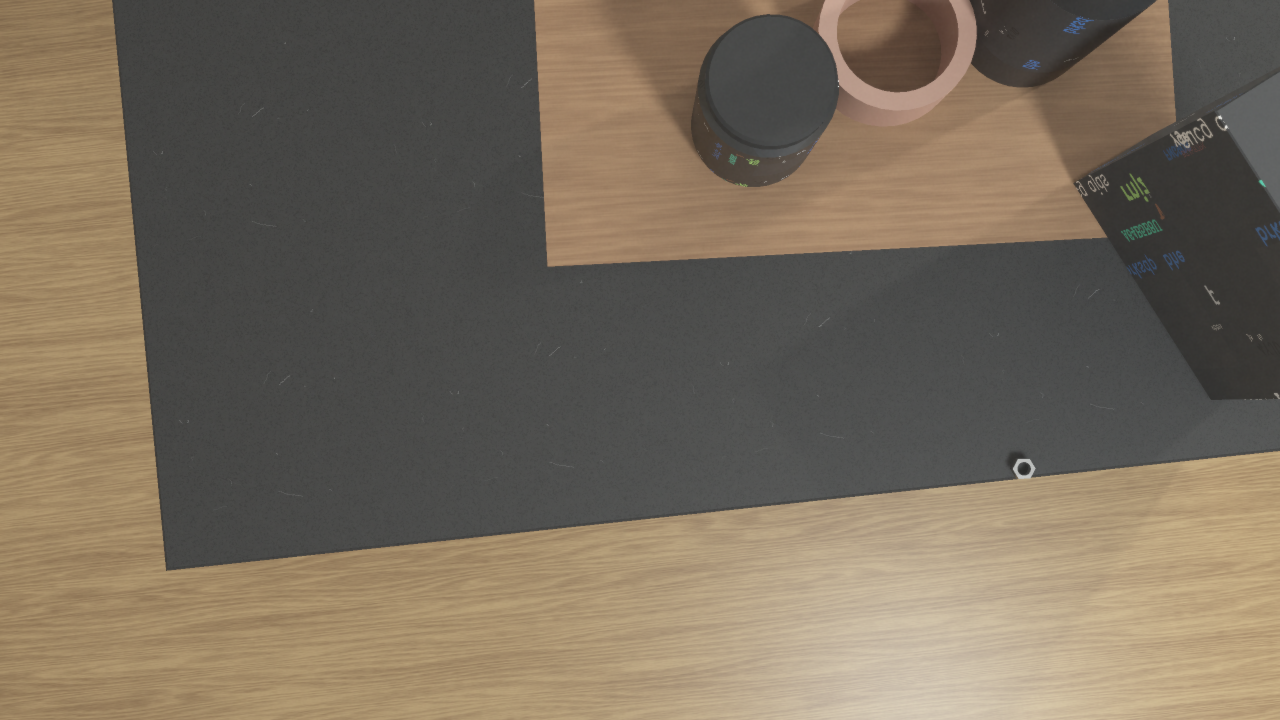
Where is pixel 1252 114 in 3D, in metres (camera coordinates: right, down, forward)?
(0.303, -0.121, 0.665)

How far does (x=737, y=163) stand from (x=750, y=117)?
58 mm

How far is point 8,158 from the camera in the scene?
178.3 cm

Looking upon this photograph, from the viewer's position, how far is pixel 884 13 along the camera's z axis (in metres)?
0.887

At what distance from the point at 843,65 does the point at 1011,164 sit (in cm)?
13.8

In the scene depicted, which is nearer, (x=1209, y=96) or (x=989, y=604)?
(x=1209, y=96)

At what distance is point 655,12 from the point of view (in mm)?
887

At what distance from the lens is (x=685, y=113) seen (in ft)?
2.904

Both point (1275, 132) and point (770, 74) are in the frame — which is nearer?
point (1275, 132)

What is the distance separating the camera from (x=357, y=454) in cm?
87.8

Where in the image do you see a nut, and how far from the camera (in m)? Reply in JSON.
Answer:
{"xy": [1029, 471], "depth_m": 0.873}

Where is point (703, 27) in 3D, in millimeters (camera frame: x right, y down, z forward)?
(42, -219, 887)

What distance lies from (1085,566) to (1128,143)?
1007mm

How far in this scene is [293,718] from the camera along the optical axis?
175.8 centimetres

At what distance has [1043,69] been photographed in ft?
2.748

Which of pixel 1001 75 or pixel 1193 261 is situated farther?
pixel 1001 75

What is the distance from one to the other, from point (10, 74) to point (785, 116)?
4.602ft

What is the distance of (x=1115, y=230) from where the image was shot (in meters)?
0.863
